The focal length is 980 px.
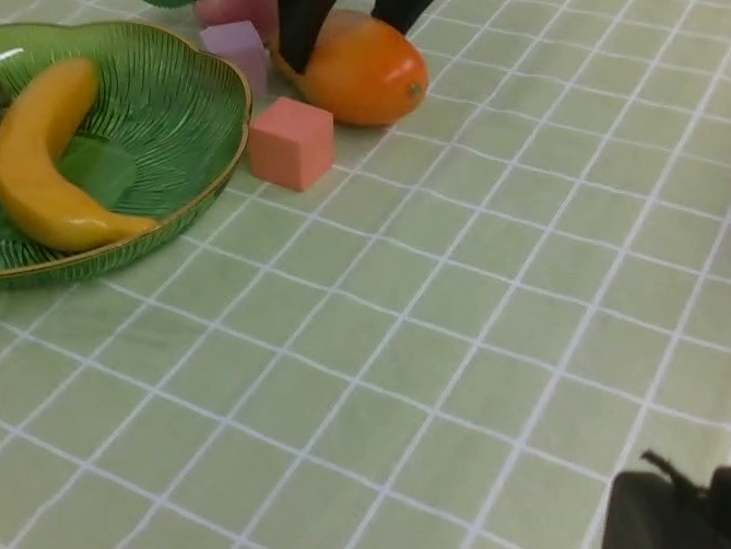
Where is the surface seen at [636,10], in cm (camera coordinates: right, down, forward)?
(19.9, -19.5, 75.1)

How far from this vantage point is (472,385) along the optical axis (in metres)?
0.459

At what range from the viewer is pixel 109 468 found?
0.416 m

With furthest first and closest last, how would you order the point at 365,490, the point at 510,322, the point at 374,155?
the point at 374,155, the point at 510,322, the point at 365,490

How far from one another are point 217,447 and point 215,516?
0.037 meters

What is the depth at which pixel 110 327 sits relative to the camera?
48.5cm

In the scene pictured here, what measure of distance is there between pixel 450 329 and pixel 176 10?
1.276ft

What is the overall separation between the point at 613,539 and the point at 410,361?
0.356 metres

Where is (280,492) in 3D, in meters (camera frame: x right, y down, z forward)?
(-0.036, 0.091, 0.409)

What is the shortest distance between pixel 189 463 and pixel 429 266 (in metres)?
0.174

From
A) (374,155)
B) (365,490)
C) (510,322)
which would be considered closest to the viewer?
(365,490)

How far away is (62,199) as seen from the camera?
1.652ft

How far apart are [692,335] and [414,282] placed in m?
0.136

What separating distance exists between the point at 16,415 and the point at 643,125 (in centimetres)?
41.1

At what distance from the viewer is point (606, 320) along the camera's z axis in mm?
493

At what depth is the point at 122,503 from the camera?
1.320ft

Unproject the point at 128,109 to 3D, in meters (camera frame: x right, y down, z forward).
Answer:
(-0.150, -0.104, 0.619)

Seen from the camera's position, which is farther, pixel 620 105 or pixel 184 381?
pixel 620 105

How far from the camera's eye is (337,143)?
0.613 metres

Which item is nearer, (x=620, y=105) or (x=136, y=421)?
(x=136, y=421)

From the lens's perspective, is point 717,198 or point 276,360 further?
point 717,198

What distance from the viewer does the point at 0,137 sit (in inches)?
21.43

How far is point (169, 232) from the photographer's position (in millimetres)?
509
